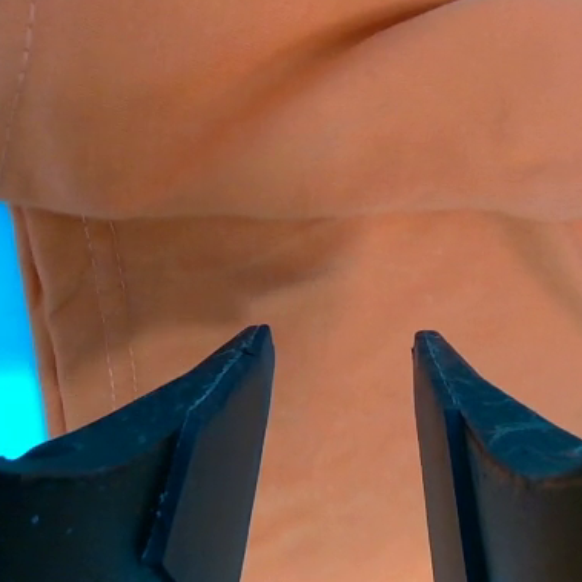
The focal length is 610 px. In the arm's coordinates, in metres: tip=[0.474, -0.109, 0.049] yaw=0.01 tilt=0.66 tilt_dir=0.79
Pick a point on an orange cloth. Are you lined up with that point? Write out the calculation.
Orange cloth: pixel (238, 119)
Going straight down, the gripper lands at: (297, 298)
Error right in the picture ≈ -0.013 m
Error up in the picture ≈ 0.052 m
Picture right, in the arm's axes = (cos(yaw), sin(yaw)) = (cos(0.01), sin(0.01)) = (1.000, 0.010)
Picture up, in the arm's axes = (-sin(yaw), cos(yaw)) = (-0.010, 1.000)
Move = error right × picture right + error up × picture up = -0.013 × (1.000, 0.010) + 0.052 × (-0.010, 1.000) = (-0.014, 0.052) m
New position = tip + move = (0.474, -0.109) + (-0.014, 0.052) = (0.460, -0.057) m
Length of the move = √((-0.014)² + 0.052²) = 0.054 m
Lined up (within 0.02 m)? 0.054 ≥ 0.02, so no
